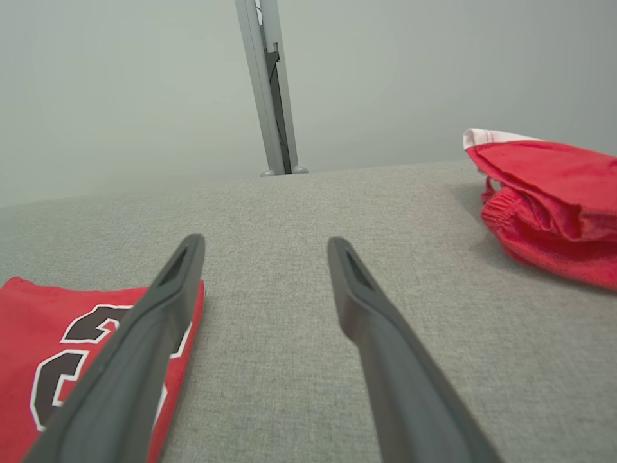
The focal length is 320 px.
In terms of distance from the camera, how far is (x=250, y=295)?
235 millimetres

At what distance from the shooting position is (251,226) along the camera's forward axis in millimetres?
315

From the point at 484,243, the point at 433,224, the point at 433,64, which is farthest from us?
the point at 433,64

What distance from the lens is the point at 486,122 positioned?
2.149ft

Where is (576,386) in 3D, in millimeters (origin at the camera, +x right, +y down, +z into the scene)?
(134, 78, 168)

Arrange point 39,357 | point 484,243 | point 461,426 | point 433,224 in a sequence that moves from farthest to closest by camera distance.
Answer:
point 433,224 → point 484,243 → point 39,357 → point 461,426

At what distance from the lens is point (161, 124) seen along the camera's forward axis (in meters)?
0.682

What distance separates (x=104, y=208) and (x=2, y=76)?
0.577 meters

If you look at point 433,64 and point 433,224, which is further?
point 433,64

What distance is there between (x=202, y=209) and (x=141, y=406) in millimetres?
326

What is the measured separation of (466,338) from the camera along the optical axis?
194 mm

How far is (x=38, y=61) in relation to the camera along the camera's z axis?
1.994 ft

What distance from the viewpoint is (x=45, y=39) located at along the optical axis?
0.585 m

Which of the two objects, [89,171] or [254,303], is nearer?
[254,303]

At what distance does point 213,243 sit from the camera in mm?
298

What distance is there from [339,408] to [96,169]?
85.1cm

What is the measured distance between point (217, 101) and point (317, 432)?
657 millimetres

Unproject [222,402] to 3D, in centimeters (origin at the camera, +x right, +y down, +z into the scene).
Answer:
(-4.9, 9.7, 17.2)

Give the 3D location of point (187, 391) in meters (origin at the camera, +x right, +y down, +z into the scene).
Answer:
(-0.071, 0.095, 0.178)

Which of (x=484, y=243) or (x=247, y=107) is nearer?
(x=484, y=243)

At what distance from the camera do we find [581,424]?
0.154 m

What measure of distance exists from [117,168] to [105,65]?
0.241 m

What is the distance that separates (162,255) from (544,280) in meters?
0.302
